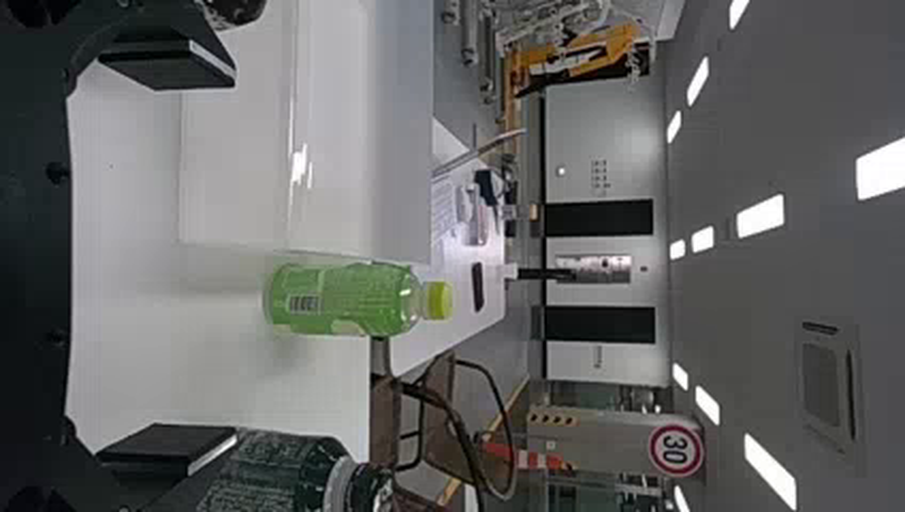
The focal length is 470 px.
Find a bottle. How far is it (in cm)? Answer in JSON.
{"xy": [363, 299], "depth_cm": 36.2}
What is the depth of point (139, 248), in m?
0.277
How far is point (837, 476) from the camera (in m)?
3.040
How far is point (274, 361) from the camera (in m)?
0.396
